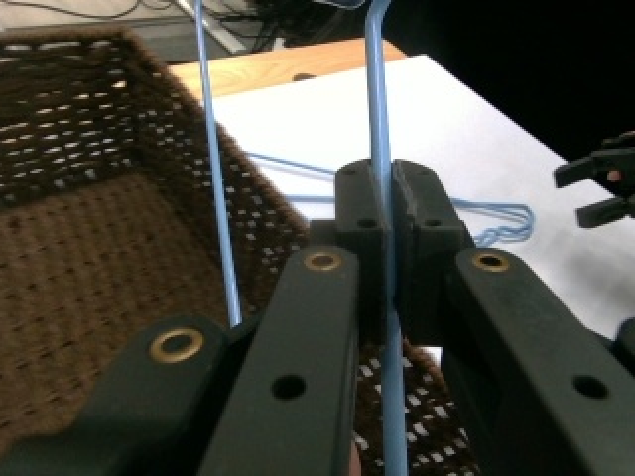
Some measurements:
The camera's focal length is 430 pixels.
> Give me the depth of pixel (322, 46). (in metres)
around 0.683 m
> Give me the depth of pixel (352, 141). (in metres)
around 0.505 m
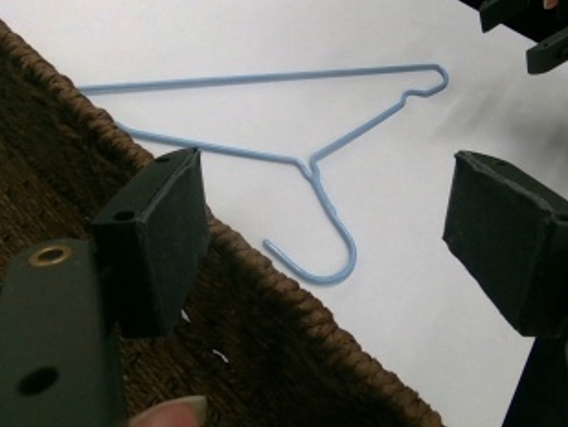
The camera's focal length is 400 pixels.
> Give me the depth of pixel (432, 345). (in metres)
around 0.240 m
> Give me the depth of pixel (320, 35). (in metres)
around 0.414 m
